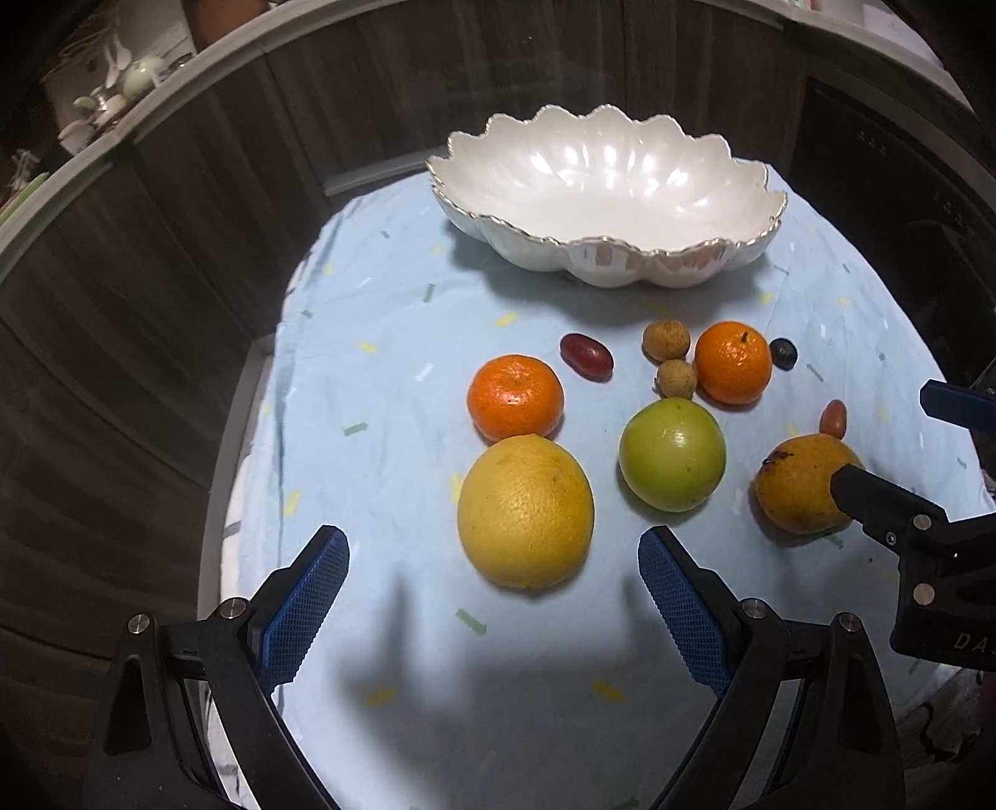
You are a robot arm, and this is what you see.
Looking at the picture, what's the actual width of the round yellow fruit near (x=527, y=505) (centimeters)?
roughly 5 cm
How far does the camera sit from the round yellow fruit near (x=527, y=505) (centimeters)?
roughly 13 cm
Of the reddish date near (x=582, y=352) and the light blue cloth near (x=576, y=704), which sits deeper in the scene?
the reddish date
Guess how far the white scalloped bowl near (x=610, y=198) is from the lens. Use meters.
roughly 0.30 m
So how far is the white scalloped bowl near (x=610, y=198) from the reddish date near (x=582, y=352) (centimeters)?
roughly 20 cm
